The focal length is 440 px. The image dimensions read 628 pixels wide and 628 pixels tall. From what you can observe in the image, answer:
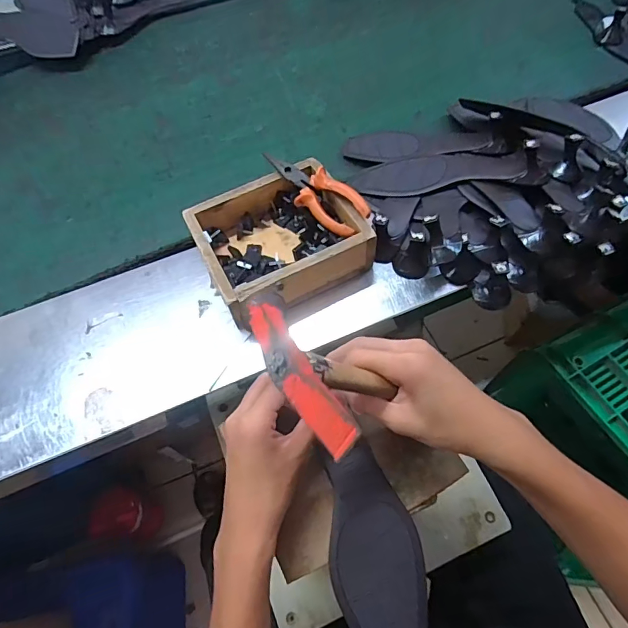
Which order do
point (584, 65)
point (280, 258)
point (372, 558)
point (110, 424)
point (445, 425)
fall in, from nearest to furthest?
point (445, 425) < point (372, 558) < point (110, 424) < point (280, 258) < point (584, 65)

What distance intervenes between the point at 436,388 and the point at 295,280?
20.6 centimetres

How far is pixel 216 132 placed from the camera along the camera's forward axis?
0.69 metres

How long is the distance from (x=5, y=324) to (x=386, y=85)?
0.68m

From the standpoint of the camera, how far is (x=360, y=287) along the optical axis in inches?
20.87

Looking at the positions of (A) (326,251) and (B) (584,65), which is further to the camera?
(B) (584,65)

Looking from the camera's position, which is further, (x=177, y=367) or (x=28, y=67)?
(x=28, y=67)

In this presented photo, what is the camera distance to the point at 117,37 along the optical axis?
81.5 cm

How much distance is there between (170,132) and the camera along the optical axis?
70.6 centimetres

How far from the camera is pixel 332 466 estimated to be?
39.2cm

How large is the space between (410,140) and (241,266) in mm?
310

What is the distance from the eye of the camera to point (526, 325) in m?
1.22

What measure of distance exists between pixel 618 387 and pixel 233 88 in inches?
30.30

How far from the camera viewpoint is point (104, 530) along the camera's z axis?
0.96 m

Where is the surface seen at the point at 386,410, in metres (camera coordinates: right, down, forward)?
(0.056, 0.074, 0.336)

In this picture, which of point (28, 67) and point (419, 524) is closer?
point (419, 524)

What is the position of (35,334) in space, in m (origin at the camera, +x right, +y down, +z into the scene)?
(-0.322, 0.024, 0.506)

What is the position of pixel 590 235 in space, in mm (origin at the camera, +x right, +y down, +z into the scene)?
(306, -87, 484)

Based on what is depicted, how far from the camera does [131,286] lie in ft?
1.75

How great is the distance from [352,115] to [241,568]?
0.65 metres

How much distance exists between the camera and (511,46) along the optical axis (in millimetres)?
763

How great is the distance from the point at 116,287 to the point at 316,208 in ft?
0.85

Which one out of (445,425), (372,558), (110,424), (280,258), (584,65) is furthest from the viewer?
(584,65)
